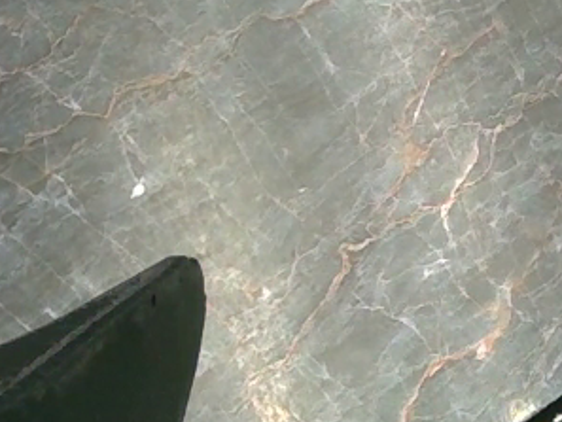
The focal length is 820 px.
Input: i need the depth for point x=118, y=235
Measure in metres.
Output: Roughly 0.275 m from the viewpoint.
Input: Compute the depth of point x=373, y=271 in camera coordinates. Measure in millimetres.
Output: About 317 mm.
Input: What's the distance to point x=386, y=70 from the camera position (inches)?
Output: Around 12.2 in.
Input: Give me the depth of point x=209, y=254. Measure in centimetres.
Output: 28.9 cm from the camera.
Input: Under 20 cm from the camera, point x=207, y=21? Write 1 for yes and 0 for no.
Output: 0
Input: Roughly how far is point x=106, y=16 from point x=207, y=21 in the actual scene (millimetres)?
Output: Straight line: 32 mm.
